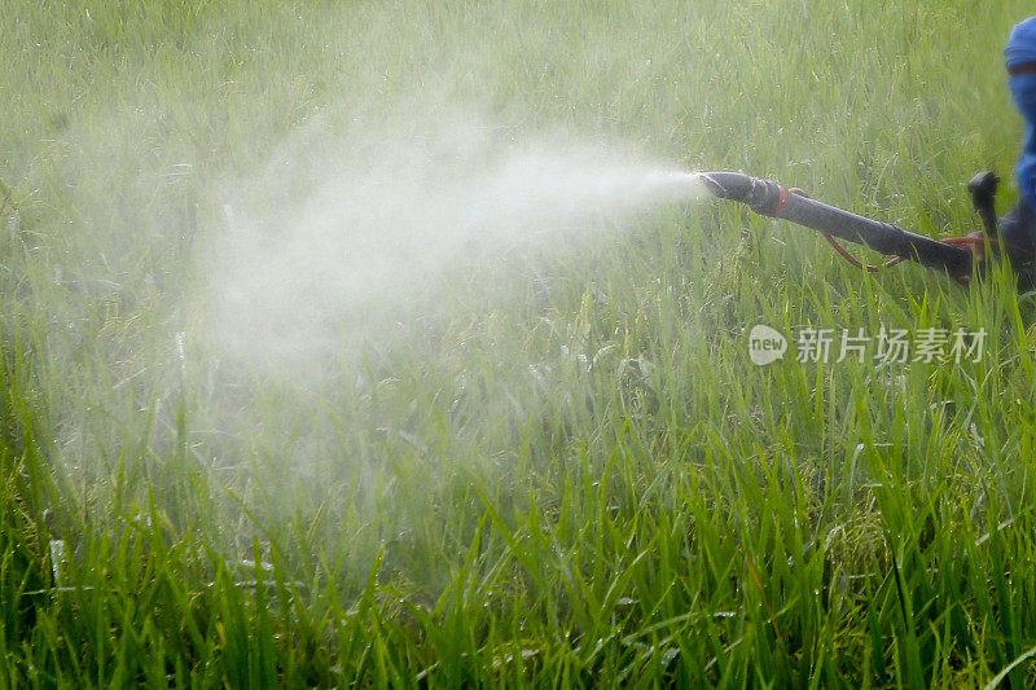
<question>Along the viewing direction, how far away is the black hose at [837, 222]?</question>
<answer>400.0 centimeters</answer>
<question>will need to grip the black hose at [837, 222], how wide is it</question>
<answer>7.1 centimeters</answer>
